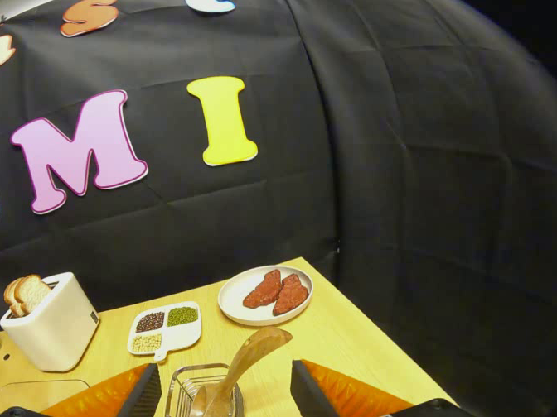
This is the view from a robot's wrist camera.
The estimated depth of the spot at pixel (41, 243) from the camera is 51.9 cm.
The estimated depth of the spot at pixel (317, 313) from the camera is 48.2 cm.
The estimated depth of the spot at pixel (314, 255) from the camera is 97.6 cm.
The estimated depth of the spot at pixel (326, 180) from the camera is 95.9 cm.
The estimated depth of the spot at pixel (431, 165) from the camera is 65.9 cm.
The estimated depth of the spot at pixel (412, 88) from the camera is 61.8 cm.
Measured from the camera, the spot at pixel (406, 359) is 32.3 cm away.
